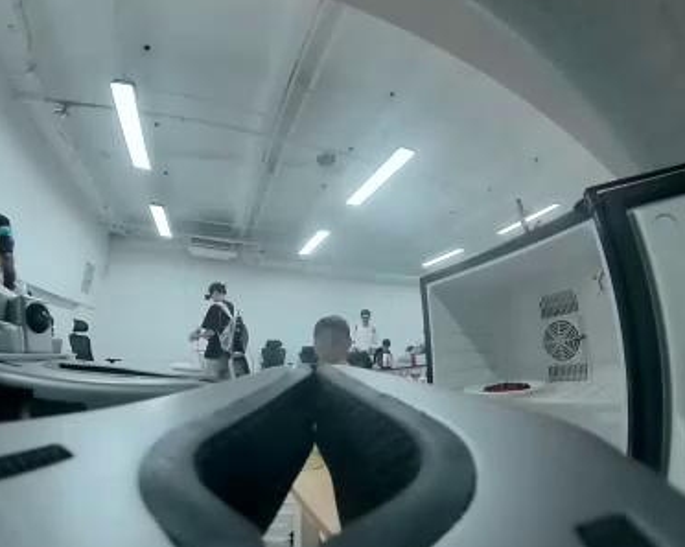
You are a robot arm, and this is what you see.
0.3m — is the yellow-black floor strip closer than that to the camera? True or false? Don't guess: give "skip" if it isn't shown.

skip

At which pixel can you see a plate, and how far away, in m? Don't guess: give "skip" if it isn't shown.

<509, 389>, 0.47m

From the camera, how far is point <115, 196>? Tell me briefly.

Somewhere near 3.75m.

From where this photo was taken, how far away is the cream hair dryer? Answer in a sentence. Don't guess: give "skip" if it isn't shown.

skip

